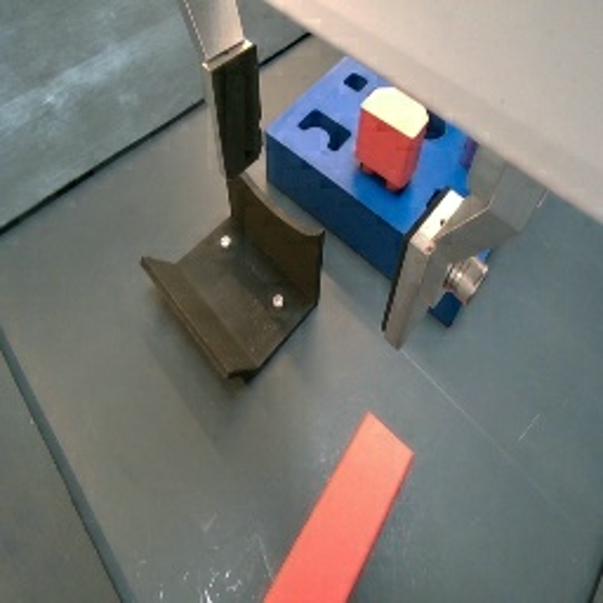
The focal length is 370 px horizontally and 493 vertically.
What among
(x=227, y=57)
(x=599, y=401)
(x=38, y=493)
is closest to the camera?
(x=227, y=57)

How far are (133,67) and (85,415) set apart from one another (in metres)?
0.311

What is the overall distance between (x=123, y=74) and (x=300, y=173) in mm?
237

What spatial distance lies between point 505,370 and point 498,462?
64 mm

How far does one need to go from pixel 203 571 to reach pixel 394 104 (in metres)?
0.309

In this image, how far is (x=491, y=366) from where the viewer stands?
318mm

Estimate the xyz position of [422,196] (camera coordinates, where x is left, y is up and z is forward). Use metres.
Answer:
(-0.118, 0.072, 0.337)

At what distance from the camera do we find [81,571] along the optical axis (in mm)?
231

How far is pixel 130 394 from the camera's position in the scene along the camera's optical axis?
11.98 inches

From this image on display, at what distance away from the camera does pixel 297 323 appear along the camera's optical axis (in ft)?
1.080

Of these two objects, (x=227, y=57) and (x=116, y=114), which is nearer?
(x=227, y=57)

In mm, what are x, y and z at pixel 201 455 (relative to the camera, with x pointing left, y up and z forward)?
(72, -90, 283)

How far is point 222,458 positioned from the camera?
28.3cm

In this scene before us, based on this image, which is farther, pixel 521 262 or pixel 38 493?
pixel 521 262

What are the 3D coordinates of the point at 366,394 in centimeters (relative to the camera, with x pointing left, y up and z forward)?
(-5.9, -5.8, 30.6)

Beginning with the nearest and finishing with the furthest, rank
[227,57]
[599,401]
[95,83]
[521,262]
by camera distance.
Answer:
[227,57]
[599,401]
[521,262]
[95,83]

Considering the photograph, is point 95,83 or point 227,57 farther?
point 95,83

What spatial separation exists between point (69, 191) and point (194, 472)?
0.947 ft

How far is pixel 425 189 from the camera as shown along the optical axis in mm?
340

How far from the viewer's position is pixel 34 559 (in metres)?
0.221

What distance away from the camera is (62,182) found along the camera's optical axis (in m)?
0.399

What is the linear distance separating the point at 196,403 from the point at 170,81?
318mm

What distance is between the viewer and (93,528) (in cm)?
26.0
